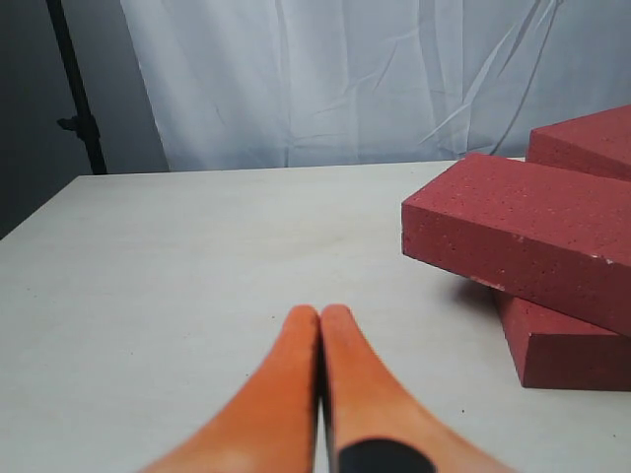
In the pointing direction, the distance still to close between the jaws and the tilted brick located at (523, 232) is 18.6 cm.
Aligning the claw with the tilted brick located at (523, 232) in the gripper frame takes 13.1 cm right and 4.8 cm down.
